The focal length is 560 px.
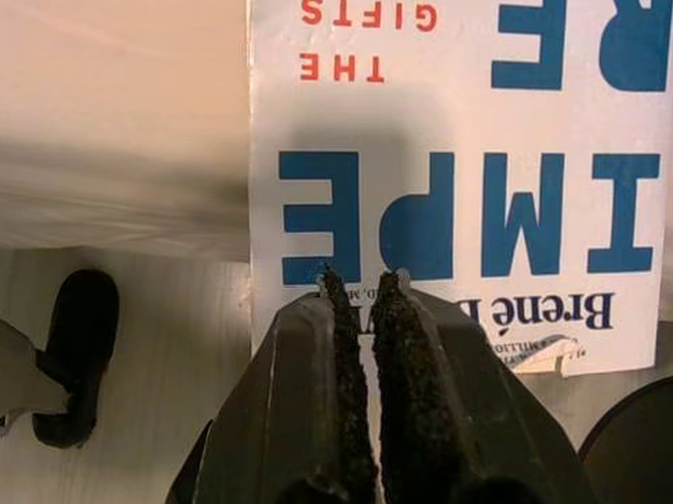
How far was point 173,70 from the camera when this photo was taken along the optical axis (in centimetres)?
17.8

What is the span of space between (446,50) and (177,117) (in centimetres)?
8.7

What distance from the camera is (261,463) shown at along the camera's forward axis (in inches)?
2.40

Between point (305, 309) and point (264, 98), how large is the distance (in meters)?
0.091

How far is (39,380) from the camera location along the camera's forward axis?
50.0 centimetres

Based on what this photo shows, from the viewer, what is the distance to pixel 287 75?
15.9 centimetres

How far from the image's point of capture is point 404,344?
0.262ft

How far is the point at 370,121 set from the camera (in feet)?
0.550

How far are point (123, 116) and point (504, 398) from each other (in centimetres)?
15.6

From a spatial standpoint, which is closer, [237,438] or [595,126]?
[237,438]

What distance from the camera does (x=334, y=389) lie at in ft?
0.226

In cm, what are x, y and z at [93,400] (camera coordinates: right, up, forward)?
(-28.2, -17.2, 62.3)

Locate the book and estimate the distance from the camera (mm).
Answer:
(469, 112), 176 mm

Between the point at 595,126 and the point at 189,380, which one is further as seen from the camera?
the point at 189,380

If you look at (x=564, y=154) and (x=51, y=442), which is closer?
(x=564, y=154)

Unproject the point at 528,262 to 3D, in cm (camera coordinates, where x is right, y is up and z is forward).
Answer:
(6.5, -0.4, 19.2)

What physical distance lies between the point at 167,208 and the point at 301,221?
0.208ft

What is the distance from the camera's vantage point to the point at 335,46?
160mm
